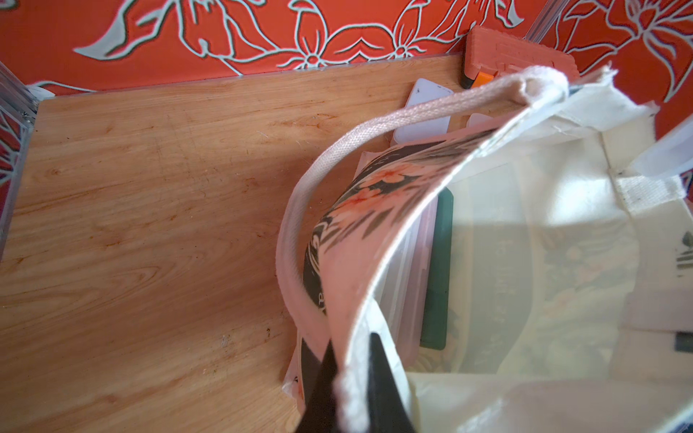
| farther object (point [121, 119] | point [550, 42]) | point [550, 42] |
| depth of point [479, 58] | 54 cm |
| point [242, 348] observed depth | 28 cm |
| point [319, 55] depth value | 54 cm |
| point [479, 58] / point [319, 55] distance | 35 cm |
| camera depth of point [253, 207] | 36 cm |
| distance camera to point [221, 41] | 45 cm |
